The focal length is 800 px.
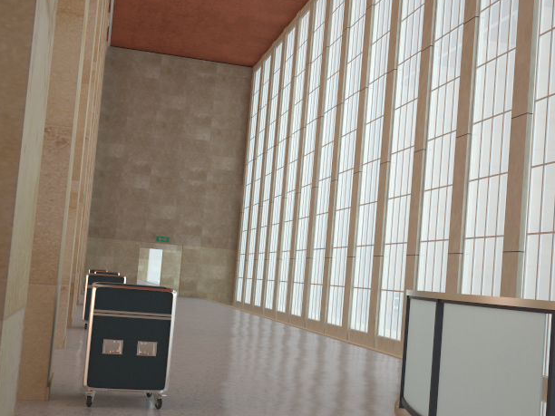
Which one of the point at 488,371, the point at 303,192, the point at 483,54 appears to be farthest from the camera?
the point at 303,192

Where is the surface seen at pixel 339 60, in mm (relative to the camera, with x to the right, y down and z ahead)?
(2938, -6951, 37881)

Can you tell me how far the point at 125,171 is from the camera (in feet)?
189

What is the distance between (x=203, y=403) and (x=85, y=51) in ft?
30.3

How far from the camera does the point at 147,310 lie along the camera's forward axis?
1026 cm

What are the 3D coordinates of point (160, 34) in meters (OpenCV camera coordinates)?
(-7.76, -11.48, 54.03)

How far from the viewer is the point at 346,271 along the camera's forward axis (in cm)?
3302

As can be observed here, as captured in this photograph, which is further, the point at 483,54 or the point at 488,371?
the point at 483,54

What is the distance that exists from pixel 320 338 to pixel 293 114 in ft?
73.8

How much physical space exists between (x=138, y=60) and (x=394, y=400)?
48.9 metres

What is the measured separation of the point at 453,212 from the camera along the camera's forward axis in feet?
77.4

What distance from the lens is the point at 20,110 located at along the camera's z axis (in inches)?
163

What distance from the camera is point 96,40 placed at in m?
23.9

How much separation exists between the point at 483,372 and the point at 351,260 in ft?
79.9

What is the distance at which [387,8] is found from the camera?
31839 mm

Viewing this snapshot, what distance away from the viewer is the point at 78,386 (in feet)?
38.4

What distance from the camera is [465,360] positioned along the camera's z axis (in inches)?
341

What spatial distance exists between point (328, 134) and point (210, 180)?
21.8 meters

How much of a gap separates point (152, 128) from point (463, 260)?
38.8 meters

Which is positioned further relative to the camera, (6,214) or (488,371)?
(488,371)

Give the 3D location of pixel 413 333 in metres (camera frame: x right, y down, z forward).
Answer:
(1.87, 1.73, 10.87)

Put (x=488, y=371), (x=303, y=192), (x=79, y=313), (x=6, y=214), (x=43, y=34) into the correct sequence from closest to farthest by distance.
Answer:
(x=6, y=214)
(x=43, y=34)
(x=488, y=371)
(x=79, y=313)
(x=303, y=192)

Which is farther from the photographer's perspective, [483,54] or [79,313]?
[79,313]
